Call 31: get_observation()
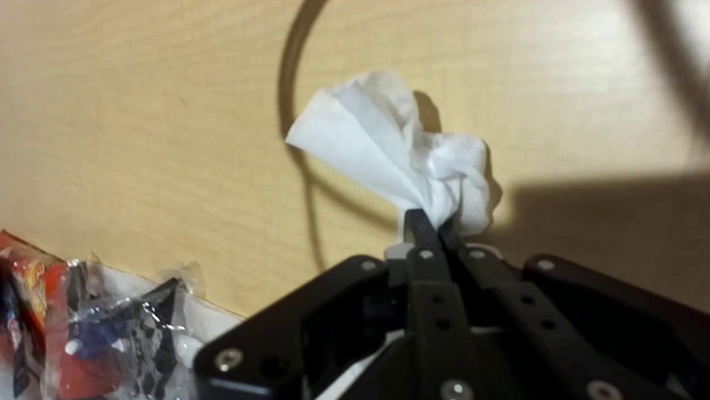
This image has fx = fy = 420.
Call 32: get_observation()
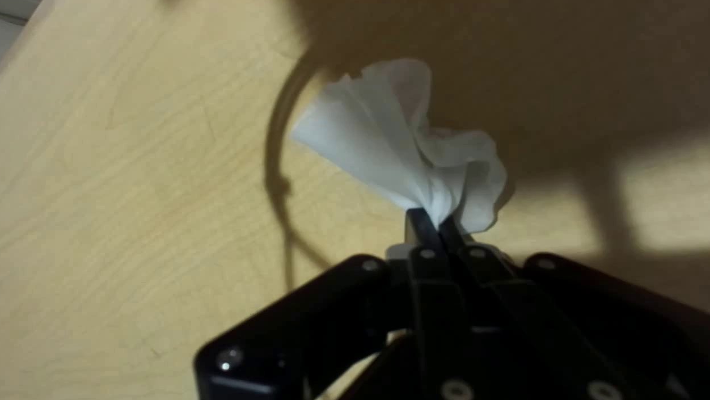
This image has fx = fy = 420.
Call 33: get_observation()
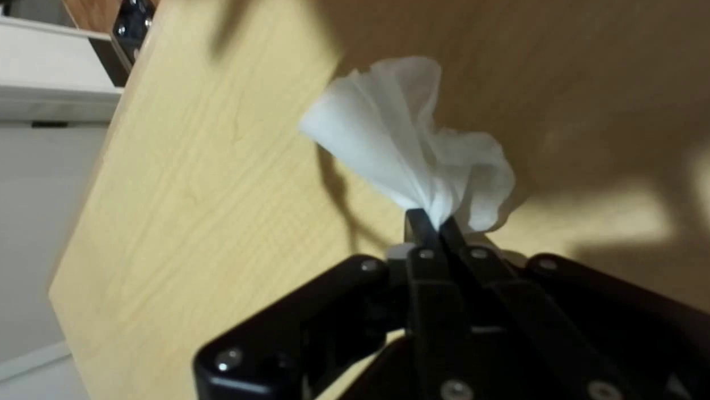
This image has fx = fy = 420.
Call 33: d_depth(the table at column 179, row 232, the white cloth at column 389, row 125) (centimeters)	15.8
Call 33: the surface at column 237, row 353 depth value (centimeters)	8.7
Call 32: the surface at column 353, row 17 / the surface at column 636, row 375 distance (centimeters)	16.7
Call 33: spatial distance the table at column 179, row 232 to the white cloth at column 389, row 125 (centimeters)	22.1
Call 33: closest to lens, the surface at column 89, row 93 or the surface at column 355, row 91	surface at column 355, row 91
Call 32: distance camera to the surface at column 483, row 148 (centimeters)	15.6
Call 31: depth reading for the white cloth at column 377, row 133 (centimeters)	15.4
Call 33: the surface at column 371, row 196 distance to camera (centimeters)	20.6
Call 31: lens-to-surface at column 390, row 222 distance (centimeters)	19.2
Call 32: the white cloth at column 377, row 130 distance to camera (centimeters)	15.7
